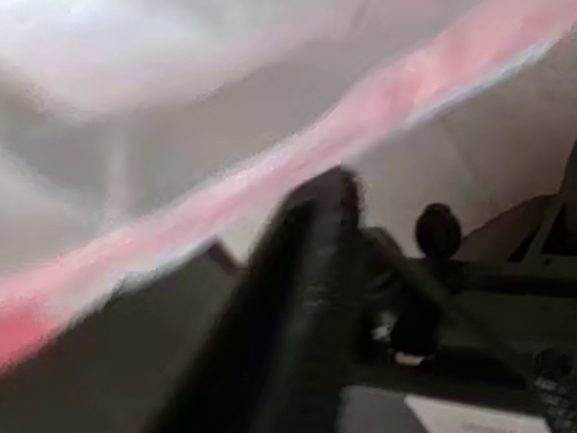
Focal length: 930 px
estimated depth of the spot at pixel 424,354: 41.1 cm
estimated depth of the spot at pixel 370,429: 45.4 cm
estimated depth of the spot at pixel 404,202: 74.2 cm
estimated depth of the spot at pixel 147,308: 106.1 cm
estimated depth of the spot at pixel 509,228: 55.8 cm
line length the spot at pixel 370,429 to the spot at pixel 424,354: 6.4 cm
